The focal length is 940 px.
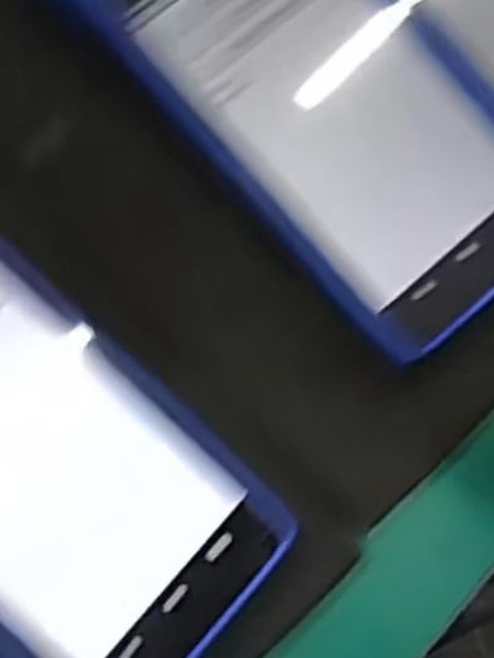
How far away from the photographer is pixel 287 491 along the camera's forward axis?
1.005 feet

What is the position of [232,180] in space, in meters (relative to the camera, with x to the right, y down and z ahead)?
(-0.005, -0.048, 0.303)

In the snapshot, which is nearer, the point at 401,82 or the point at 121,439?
the point at 121,439

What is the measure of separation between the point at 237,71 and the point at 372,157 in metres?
0.052

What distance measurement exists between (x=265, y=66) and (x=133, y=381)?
0.365 feet

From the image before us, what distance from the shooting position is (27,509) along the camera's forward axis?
0.274m

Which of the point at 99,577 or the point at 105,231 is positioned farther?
the point at 105,231

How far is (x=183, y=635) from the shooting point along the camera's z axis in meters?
0.277

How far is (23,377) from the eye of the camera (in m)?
0.280

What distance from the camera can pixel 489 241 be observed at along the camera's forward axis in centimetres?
31.1

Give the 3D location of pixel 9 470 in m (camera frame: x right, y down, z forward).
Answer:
(-0.070, 0.042, 0.274)

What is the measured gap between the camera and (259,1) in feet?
1.012

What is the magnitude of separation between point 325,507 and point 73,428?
0.283ft

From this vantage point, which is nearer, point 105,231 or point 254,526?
point 254,526

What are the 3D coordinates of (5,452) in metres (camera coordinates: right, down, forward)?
(-0.071, 0.036, 0.275)

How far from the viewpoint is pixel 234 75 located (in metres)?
0.306

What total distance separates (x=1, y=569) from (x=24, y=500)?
2.0 centimetres

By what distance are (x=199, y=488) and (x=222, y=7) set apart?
15.5 centimetres

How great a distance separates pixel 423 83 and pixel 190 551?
169 millimetres

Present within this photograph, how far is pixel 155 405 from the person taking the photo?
286mm

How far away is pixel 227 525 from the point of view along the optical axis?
28.3 centimetres
